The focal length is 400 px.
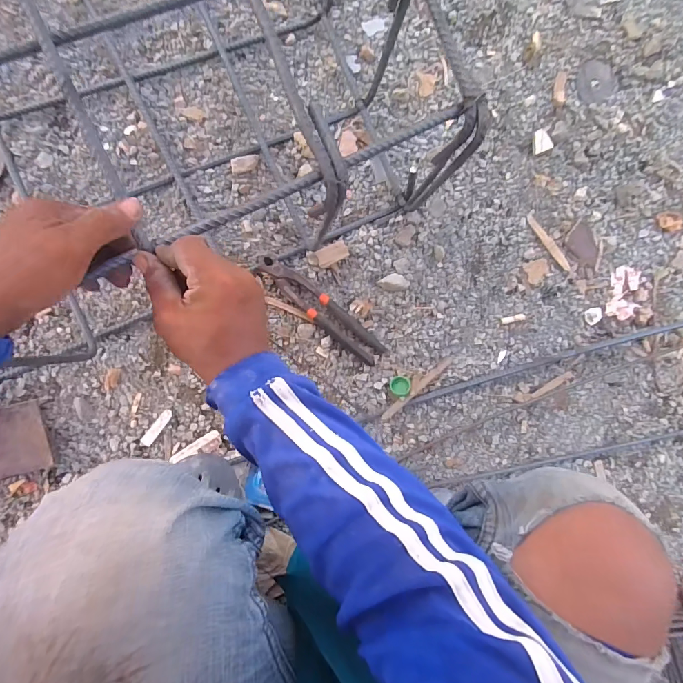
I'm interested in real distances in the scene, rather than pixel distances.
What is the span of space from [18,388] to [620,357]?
2.978 feet

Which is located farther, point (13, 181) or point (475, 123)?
point (13, 181)

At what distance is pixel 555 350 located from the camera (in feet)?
2.10

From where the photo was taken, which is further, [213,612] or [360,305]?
[360,305]

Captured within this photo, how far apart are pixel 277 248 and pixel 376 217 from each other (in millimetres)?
159

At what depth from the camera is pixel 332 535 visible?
26.1cm

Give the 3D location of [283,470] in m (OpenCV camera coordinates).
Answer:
(-0.040, 0.090, 0.279)

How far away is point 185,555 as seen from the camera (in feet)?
0.69

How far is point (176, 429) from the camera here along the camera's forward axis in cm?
57.7

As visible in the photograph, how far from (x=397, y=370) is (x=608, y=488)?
356mm

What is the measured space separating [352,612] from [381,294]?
0.44 m

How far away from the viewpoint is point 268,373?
0.30 meters

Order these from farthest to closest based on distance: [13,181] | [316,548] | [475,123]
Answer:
[13,181] > [475,123] > [316,548]

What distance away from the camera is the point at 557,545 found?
0.26m

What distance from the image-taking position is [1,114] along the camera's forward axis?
1.829 feet

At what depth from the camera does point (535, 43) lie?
639 millimetres

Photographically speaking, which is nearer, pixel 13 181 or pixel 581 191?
pixel 13 181

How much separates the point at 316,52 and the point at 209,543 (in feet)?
2.21

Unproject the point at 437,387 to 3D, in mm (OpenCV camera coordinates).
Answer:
(148, 70, 610)

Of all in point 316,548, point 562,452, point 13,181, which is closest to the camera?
point 316,548

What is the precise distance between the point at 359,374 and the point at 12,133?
23.63 inches

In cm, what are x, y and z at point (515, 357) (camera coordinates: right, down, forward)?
(27.7, 2.6, 63.4)

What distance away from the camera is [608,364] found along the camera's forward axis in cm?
64.8
